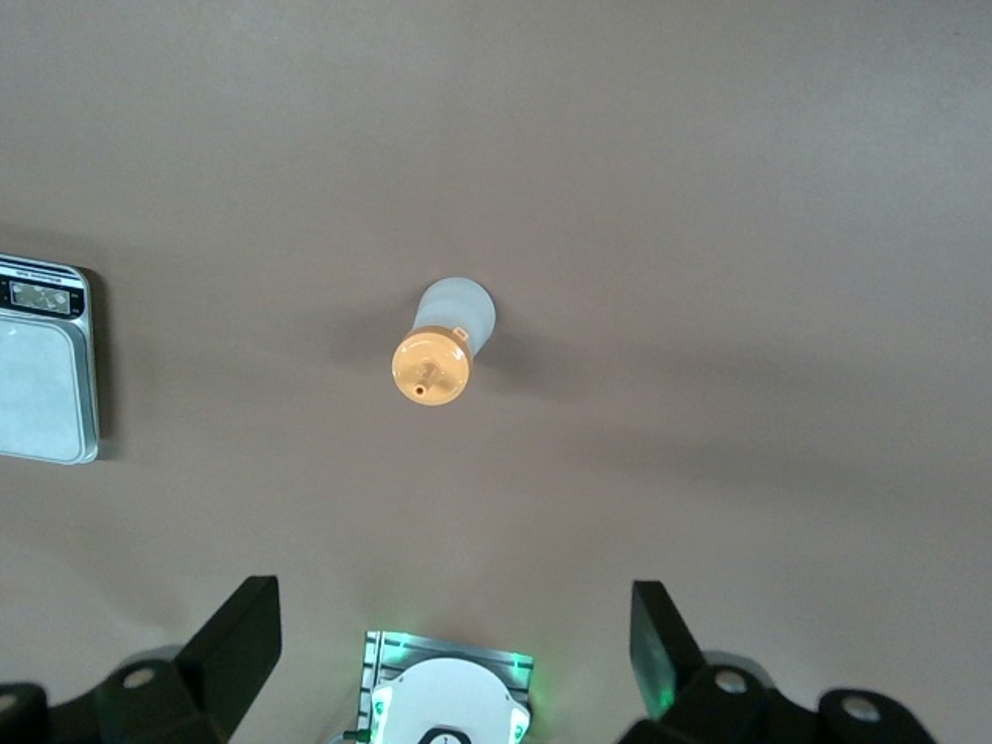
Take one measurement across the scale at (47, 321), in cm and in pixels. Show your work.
Actual span ≈ 19.5 cm
Edges: (48, 264), (48, 461)
Span in pixels = 461 - 264 = 197 px
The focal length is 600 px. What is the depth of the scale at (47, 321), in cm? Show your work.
Distance = focal length * actual span / span in pixels = 600 * 19.5 / 197 = 59.4 cm
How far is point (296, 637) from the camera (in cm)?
69.7
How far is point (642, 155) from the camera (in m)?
0.501
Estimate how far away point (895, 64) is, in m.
0.469
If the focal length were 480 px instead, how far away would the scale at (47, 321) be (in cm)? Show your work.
Distance = focal length * actual span / span in pixels = 480 * 19.5 / 197 = 47.5 cm
